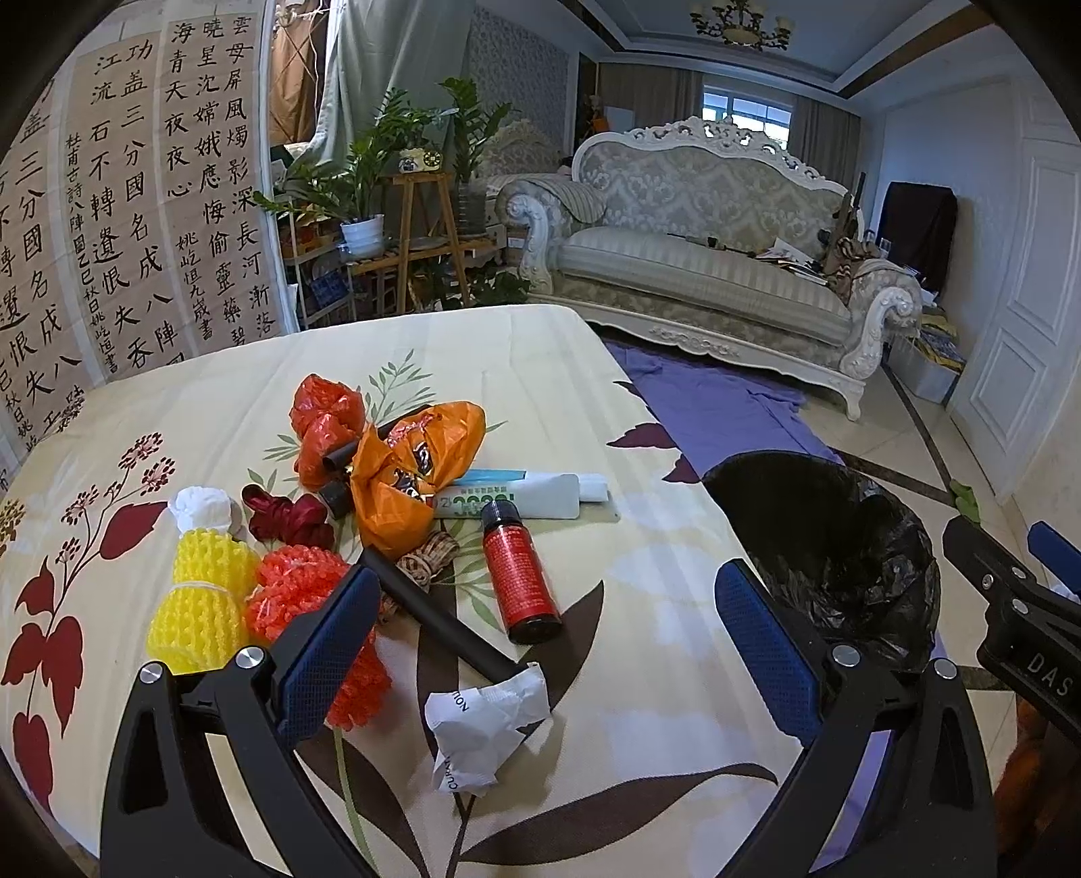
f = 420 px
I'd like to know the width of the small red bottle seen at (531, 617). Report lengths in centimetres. ~2.2 cm
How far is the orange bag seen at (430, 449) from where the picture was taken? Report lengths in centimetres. ~20.3 cm
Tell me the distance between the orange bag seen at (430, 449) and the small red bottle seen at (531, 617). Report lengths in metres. ~0.097 m
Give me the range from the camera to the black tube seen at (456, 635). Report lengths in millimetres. ~156 mm
